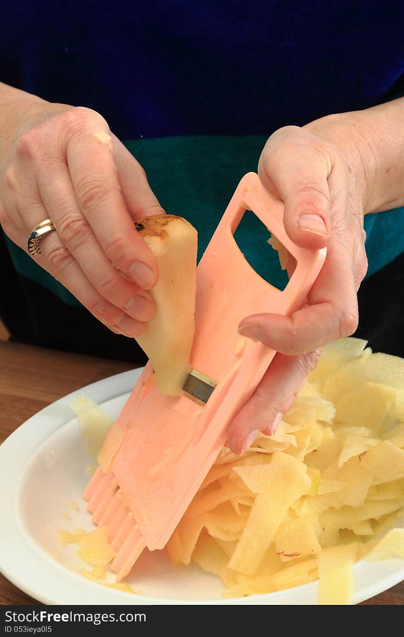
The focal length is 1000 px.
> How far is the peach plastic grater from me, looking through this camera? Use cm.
I'd estimate 55.2 cm.
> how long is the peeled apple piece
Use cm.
About 9.8 cm.
